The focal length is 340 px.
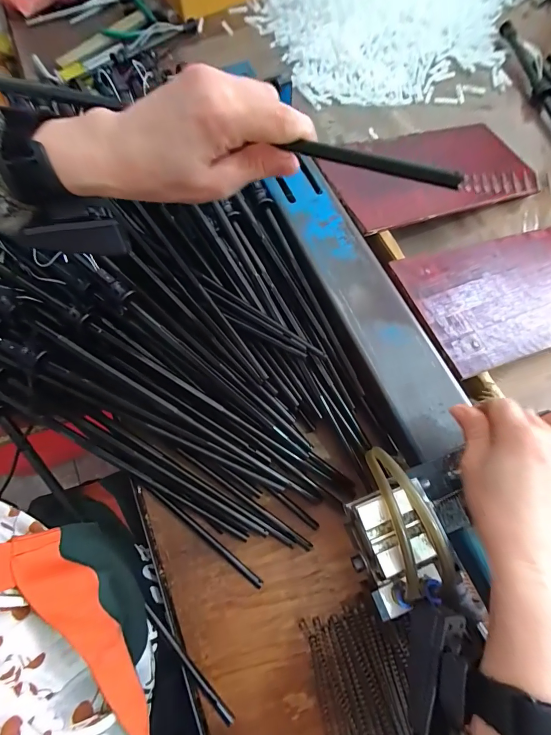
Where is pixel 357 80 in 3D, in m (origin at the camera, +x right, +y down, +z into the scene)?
(0.155, -0.541, 0.655)

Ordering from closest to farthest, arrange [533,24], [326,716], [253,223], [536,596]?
[536,596], [326,716], [253,223], [533,24]

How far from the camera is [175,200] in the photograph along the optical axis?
0.782ft

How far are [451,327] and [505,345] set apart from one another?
6.7 cm

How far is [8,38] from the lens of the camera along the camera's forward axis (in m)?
0.871

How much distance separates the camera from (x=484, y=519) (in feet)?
0.728

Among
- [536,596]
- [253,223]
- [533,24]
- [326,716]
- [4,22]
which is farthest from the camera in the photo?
[4,22]

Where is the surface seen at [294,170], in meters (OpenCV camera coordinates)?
(0.013, -0.137, 0.240)

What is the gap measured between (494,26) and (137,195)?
2.987 ft

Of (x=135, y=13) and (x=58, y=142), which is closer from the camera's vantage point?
(x=58, y=142)

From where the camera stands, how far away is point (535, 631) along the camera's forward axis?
182mm

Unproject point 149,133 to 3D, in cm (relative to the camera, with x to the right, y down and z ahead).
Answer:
(-7.8, -14.4, 21.3)

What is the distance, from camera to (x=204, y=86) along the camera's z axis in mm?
194

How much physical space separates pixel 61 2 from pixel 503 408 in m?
1.222

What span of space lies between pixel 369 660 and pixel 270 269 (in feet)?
1.479

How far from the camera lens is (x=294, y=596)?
1.187 ft

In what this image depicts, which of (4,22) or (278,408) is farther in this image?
(4,22)

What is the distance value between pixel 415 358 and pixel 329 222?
212 mm

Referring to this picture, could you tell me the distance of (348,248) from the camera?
1.404 ft

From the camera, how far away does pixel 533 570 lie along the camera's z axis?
0.633ft

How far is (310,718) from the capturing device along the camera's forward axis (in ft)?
1.059

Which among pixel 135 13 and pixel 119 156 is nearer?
pixel 119 156

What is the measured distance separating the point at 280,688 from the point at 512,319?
0.485 m
